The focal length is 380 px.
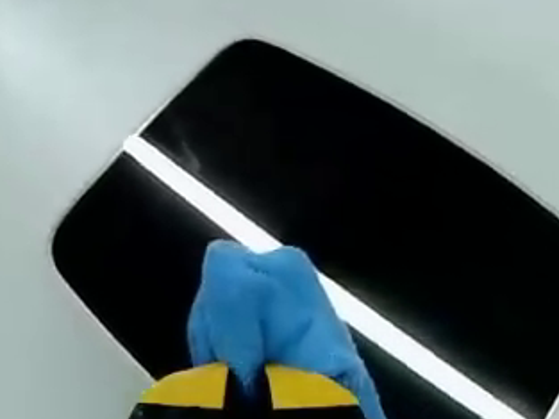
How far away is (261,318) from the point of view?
0.113 metres

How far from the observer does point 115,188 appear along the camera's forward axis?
0.542 ft

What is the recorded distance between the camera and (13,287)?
0.154m

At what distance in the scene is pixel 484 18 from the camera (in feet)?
0.644

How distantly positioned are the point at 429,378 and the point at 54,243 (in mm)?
175

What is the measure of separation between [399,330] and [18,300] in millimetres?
176

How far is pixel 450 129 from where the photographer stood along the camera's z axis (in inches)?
6.56

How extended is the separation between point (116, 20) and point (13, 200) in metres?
0.142

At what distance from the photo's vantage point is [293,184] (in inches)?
6.26

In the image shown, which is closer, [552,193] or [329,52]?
[552,193]

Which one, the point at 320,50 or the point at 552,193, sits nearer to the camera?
the point at 552,193

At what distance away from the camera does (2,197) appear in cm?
17.4

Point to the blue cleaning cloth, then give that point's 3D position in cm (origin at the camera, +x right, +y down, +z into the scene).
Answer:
[265, 314], at (-0.4, 3.3, 11.4)

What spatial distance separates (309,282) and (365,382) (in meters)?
0.039

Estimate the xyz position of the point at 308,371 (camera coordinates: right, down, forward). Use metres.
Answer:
(0.010, 0.048, 0.105)

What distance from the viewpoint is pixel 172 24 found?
211mm

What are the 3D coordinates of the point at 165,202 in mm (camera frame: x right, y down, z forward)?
(-50, -3, 160)

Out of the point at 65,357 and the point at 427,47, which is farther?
the point at 427,47
